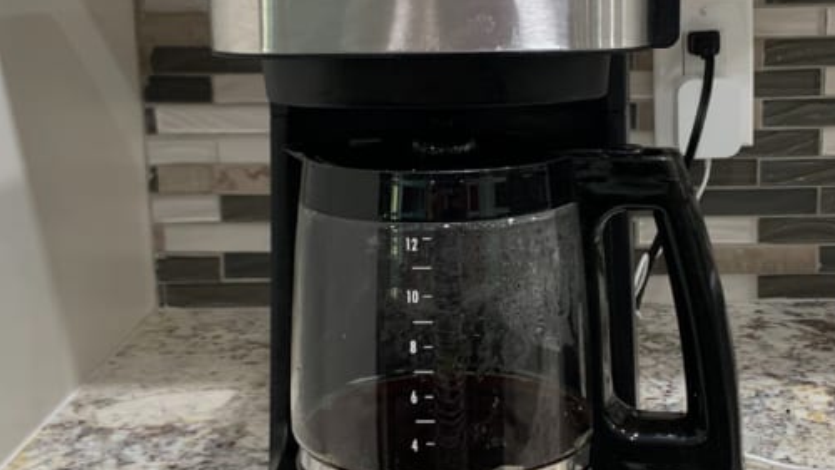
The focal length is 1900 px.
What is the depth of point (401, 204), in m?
0.79
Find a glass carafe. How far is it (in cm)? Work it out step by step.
Pixel: (485, 332)
Edges: (294, 365), (718, 295)
Size in the image = √((718 − 294)² + (365 − 295)²) = 430 px
Real size ≈ 18.6 cm
Distance = focal length × real size / size in the image = 1900 × 18.6 / 430 = 82.2 cm
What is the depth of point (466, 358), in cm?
83.0
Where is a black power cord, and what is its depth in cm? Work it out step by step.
Pixel: (698, 121)
Edges: (638, 308), (715, 30)
Size in the image = √((715 − 638)² + (308 − 30)²) = 288 px
Real size ≈ 18.0 cm
Distance = focal length × real size / size in the image = 1900 × 18.0 / 288 = 118.8 cm
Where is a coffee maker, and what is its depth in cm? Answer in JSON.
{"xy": [458, 216], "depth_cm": 79.2}
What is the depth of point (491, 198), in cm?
79.1
